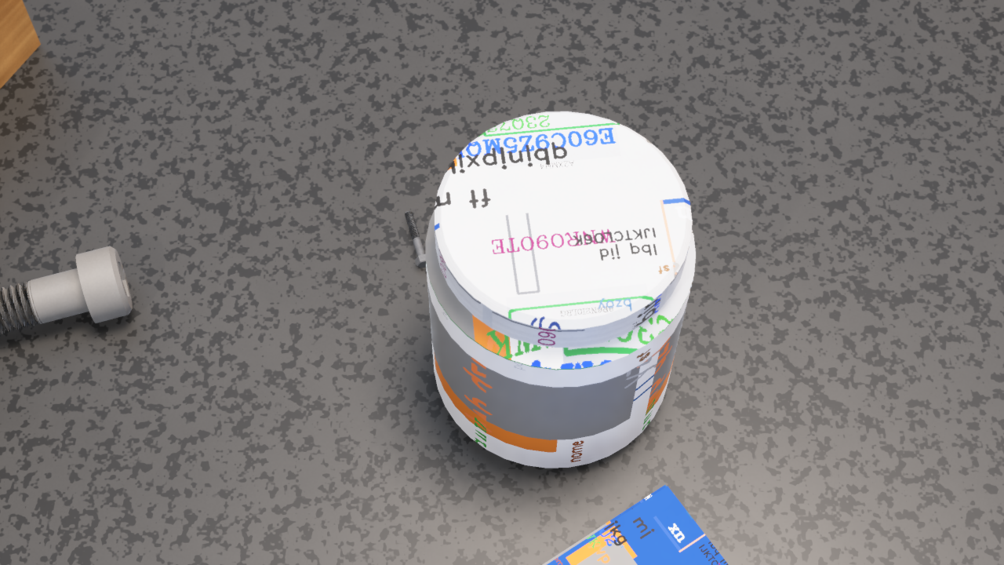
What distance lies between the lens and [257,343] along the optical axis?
1.667 ft

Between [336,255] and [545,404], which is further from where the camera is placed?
[336,255]

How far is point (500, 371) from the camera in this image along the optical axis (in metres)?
0.426

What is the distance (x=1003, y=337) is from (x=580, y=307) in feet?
0.621

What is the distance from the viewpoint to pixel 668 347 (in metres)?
0.442

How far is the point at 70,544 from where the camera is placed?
471 millimetres

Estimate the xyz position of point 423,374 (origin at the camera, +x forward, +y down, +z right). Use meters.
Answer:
(0.502, 0.032, -0.027)

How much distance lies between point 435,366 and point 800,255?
14.4 centimetres

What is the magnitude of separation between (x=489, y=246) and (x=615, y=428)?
3.36 inches

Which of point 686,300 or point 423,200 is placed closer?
point 686,300

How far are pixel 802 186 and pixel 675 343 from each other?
0.394 feet

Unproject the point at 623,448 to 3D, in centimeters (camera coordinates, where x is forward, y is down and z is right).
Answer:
(48.9, 5.6, 4.1)

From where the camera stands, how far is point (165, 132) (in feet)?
1.814

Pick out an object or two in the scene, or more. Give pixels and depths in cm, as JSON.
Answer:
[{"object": "jar", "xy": [558, 286], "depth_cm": 40.6}]

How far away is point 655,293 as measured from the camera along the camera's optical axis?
0.406 meters

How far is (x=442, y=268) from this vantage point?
420 millimetres

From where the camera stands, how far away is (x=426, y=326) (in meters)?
0.512

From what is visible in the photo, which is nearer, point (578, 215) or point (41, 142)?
point (578, 215)
